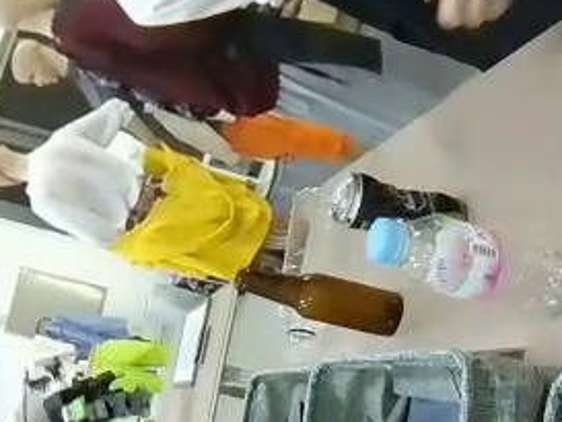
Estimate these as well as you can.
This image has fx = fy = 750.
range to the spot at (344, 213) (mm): 738
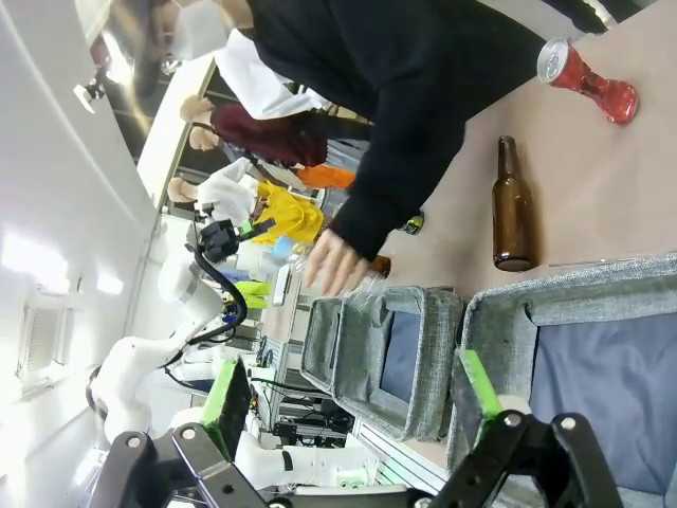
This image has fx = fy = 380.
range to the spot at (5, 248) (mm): 1706
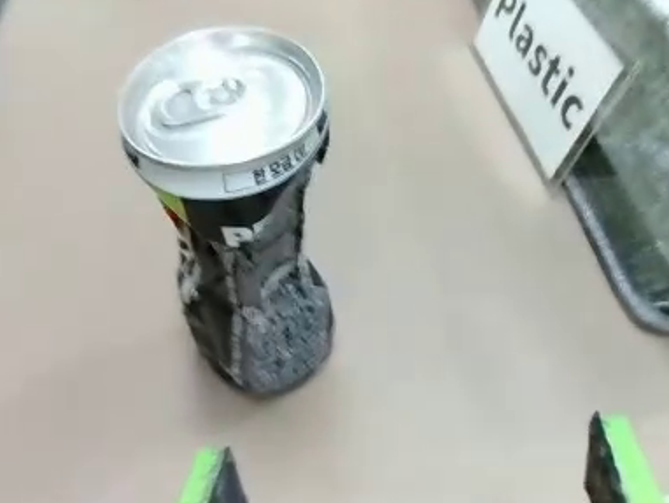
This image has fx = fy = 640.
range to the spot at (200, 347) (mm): 240
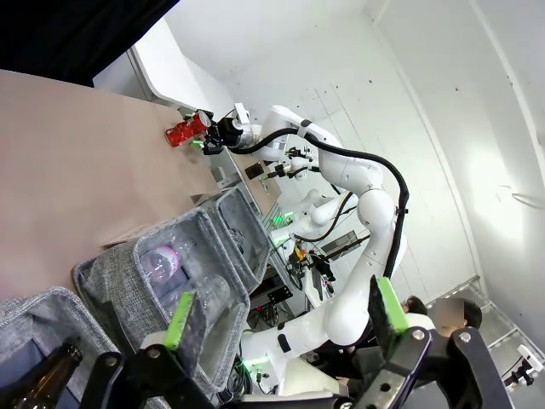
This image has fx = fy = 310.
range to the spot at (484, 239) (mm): 2904
